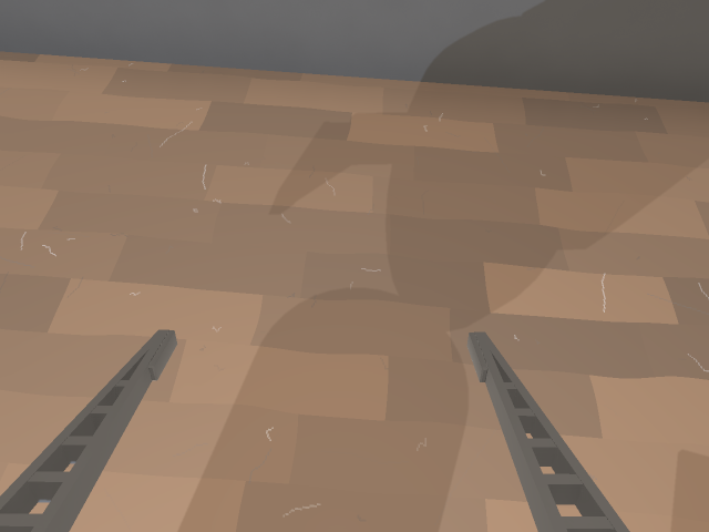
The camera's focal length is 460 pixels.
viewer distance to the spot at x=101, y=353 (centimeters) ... 19
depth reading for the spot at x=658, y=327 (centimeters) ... 20
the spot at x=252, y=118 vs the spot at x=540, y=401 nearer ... spot at x=540, y=401
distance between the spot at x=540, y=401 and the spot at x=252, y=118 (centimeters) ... 21
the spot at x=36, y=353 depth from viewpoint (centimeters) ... 19
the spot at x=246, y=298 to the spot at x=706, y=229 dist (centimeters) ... 23
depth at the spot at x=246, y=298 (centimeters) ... 21
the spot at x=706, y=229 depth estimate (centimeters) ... 24
